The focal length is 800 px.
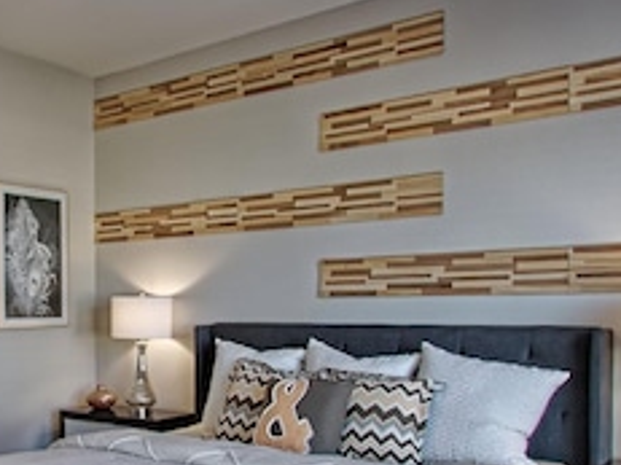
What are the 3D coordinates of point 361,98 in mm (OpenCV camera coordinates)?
(223, -679, 4410)

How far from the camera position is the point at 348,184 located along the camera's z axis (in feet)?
14.5

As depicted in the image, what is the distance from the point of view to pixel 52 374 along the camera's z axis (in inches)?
191

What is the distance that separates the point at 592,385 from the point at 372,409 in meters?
0.90

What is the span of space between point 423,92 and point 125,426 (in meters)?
2.38

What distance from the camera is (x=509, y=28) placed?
159 inches

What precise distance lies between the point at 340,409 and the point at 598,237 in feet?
4.41

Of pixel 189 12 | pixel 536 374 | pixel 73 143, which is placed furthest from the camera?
pixel 73 143

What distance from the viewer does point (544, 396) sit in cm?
345

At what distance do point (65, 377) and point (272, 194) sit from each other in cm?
180

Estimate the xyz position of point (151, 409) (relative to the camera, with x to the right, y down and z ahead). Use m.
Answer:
(-0.97, 1.09, 4.74)

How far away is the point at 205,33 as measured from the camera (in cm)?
473

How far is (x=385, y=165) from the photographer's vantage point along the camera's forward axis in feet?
14.1

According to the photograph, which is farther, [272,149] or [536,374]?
[272,149]

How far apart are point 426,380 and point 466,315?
0.57m

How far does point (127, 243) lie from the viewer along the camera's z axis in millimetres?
5169

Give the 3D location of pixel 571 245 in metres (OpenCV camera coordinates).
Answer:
(1.08, 0.08, 3.83)

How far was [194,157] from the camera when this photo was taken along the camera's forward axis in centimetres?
495

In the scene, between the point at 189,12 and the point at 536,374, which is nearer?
the point at 536,374

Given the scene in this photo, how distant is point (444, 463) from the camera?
3.34m

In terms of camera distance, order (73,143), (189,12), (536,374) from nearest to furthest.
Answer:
(536,374) < (189,12) < (73,143)

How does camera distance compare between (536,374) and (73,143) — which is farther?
(73,143)

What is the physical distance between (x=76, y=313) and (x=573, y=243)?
2.97 meters
